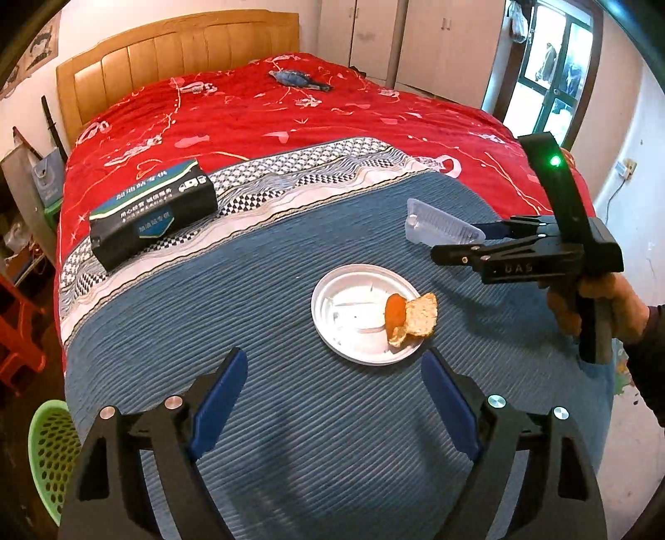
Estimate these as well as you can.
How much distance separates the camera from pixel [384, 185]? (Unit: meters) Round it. 0.36 m
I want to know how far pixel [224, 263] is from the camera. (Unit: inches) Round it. 9 in
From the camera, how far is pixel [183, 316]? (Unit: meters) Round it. 0.20 m
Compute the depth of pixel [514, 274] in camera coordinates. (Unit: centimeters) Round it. 15 cm
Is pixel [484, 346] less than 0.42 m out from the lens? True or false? true
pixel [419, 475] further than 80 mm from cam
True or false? true
